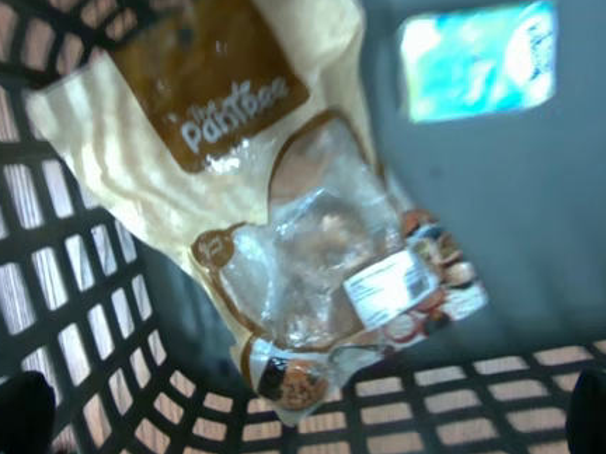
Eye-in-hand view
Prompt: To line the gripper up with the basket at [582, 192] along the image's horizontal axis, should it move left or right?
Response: right

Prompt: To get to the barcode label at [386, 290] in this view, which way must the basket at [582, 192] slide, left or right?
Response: left

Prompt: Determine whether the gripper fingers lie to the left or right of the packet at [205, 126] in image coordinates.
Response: right

